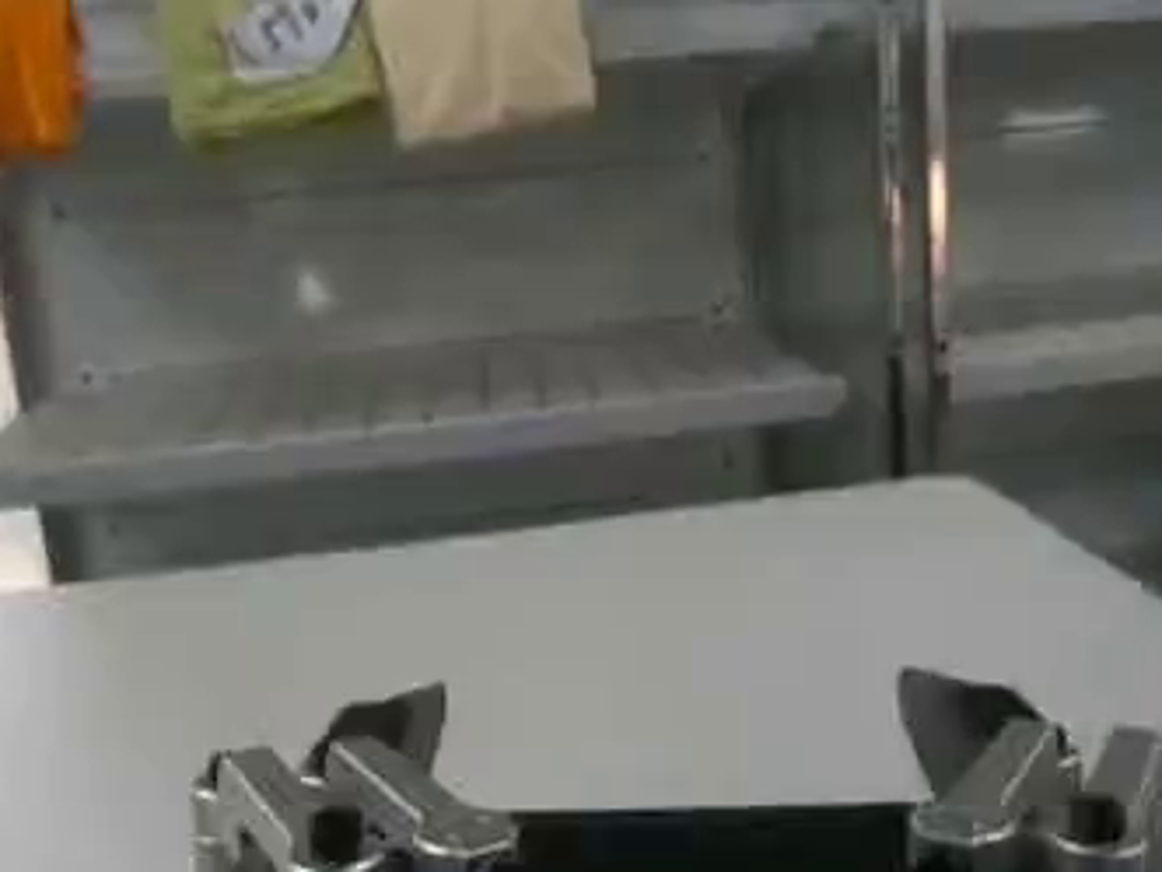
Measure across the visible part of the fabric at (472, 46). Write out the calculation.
True span ~ 18.5 cm
Edge pixels: (384, 61), (584, 28)
Span in pixels = sqrt((584 - 384)**2 + (61 - 28)**2) = 203 px
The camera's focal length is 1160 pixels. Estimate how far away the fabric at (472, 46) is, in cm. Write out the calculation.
Depth = focal length * true span / span in pixels = 1160 * 18.5 / 203 = 105.7 cm
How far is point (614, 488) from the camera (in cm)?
153.4
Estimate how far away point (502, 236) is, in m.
1.47
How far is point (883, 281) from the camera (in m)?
1.07
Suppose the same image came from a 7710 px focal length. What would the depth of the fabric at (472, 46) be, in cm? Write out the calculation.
Depth = focal length * true span / span in pixels = 7710 * 18.5 / 203 = 702.6 cm
